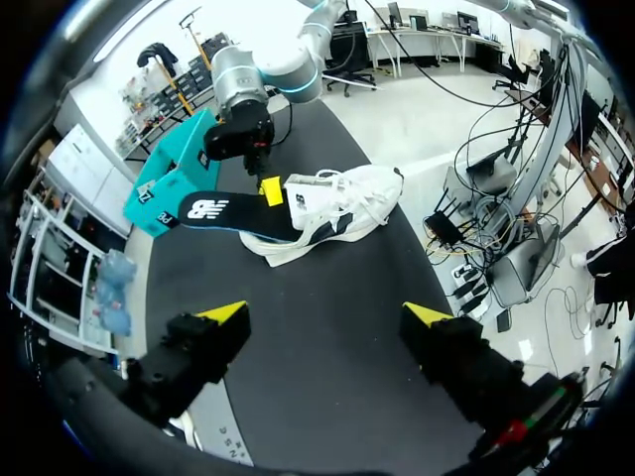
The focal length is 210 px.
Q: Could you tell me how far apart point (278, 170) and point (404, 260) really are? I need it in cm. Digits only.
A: 37.2
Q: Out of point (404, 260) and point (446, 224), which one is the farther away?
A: point (446, 224)
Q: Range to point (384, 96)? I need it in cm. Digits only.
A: 195.7
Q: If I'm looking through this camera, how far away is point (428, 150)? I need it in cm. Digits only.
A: 141.3
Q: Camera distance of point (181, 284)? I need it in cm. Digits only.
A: 41.6
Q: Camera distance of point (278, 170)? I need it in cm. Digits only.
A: 51.0
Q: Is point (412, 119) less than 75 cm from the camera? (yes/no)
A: No.
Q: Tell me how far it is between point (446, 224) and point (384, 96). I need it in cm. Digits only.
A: 183.6
